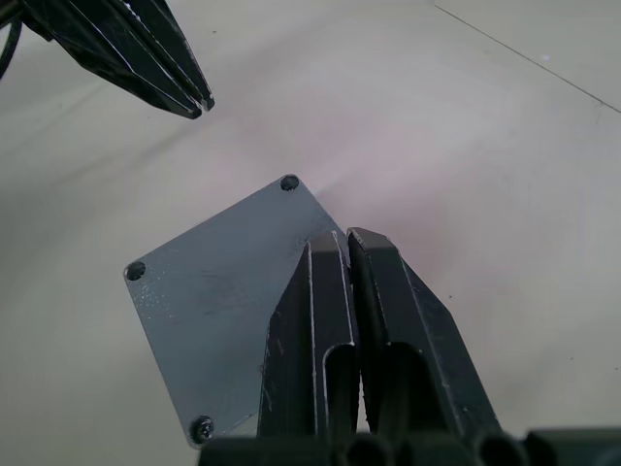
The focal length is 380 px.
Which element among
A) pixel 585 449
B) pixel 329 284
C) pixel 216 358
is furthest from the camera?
pixel 216 358

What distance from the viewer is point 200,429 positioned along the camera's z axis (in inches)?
4.24

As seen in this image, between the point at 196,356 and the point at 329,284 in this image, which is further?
the point at 196,356

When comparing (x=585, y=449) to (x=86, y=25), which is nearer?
(x=585, y=449)

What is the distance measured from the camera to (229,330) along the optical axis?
0.12 metres

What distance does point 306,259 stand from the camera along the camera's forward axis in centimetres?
7.8

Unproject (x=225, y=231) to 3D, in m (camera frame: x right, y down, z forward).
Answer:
(-0.032, 0.001, 0.143)

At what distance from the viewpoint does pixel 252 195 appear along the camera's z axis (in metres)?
0.15

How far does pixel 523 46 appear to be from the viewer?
258mm

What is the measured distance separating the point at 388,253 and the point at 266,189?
3.31 inches

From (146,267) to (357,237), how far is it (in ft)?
0.30

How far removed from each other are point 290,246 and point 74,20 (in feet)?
0.34

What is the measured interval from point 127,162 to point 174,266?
152 millimetres

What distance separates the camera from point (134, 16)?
12.9 cm

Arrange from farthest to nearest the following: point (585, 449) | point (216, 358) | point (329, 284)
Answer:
point (216, 358) → point (329, 284) → point (585, 449)

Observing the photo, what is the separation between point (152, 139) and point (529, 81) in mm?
254

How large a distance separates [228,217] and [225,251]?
0.01 metres

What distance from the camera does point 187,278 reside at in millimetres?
135

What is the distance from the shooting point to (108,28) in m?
0.12

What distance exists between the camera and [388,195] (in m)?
0.21

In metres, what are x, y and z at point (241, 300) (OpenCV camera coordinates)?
(-0.023, 0.024, 0.127)

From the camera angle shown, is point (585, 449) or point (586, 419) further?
point (586, 419)

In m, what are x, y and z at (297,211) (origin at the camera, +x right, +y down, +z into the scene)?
(-0.005, -0.007, 0.143)
